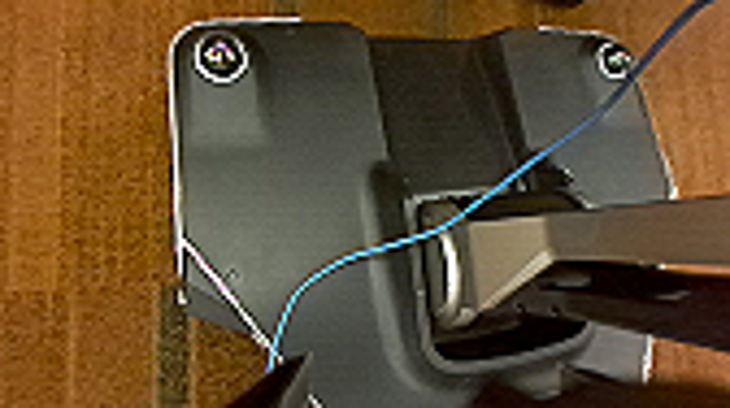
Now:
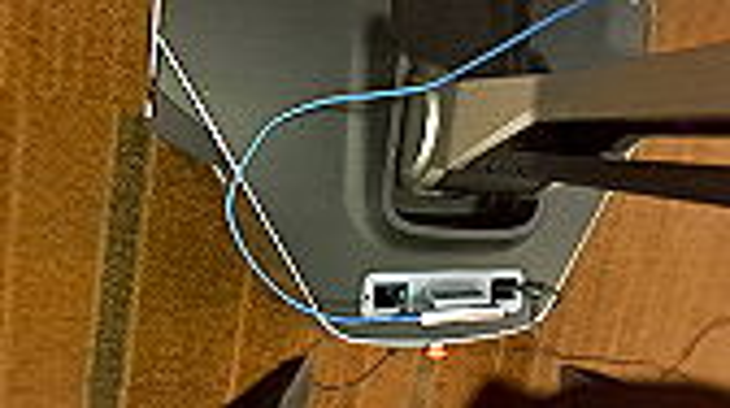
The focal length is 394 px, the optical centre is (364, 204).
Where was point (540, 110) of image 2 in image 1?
[556, 250]
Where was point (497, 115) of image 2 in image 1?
[515, 257]
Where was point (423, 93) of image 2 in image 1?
[437, 235]
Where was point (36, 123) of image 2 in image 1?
[86, 315]
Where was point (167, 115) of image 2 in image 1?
[198, 303]
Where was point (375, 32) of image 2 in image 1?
[378, 180]
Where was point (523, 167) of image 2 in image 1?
[557, 306]
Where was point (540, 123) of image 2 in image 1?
[560, 262]
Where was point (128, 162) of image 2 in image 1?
[171, 333]
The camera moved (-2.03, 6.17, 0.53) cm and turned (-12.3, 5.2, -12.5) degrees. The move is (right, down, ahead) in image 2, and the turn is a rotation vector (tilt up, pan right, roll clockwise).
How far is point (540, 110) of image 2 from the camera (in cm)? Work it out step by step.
Match in image 1: (556, 250)
Lens distortion: small
Corrected for the turn = (556, 250) rotated by (12.3, -5.2, 12.5) degrees = (507, 200)
Disparity in y = 200 - 110 = 90 px
Pixels from centre = 200 - 204 = -4 px
Depth = (focal length · move down - pixels from centre · move ahead) / disparity = (394 · 6.17 - (-4) · 0.53) / 90 = (2430.98 - (-2.12)) / 90 = 2433.1 / 90 = 27.0 cm
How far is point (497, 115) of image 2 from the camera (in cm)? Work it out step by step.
Match in image 1: (515, 257)
Lens distortion: small
Corrected for the turn = (515, 257) rotated by (12.3, -5.2, 12.5) degrees = (468, 199)
Disparity in y = 199 - 115 = 84 px
Pixels from centre = 199 - 204 = -5 px
Depth = (focal length · move down - pixels from centre · move ahead) / disparity = (394 · 6.17 - (-5) · 0.53) / 84 = (2430.98 - (-2.65)) / 84 = 2433.63 / 84 = 29.0 cm
